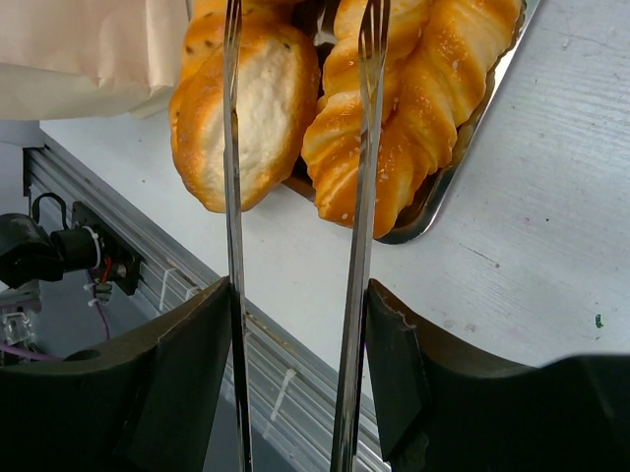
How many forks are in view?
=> Two forks.
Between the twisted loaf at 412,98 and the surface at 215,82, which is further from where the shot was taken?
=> The surface at 215,82
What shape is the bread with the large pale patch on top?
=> It is rounded, like a slightly stretched circle.
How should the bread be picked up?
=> Hold it gently so that the soft bread isn't crushed or torn.
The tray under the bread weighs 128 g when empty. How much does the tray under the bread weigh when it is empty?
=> The empty tray weighs 128 g.
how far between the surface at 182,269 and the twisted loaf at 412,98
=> 363mm
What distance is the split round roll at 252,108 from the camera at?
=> 259mm
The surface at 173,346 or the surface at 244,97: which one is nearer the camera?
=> The surface at 173,346
